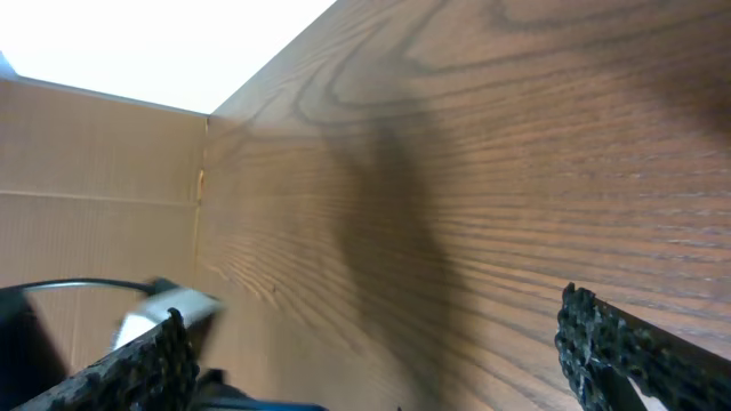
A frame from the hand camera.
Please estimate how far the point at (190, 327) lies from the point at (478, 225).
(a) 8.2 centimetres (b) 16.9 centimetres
b
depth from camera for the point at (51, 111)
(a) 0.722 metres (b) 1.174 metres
a
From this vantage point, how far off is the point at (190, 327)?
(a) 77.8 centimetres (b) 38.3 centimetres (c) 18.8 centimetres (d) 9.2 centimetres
c
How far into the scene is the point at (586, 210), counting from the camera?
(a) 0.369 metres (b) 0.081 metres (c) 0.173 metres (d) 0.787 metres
c
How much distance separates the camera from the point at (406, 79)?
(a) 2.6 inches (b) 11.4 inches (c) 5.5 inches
b
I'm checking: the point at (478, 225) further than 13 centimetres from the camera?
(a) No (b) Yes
b
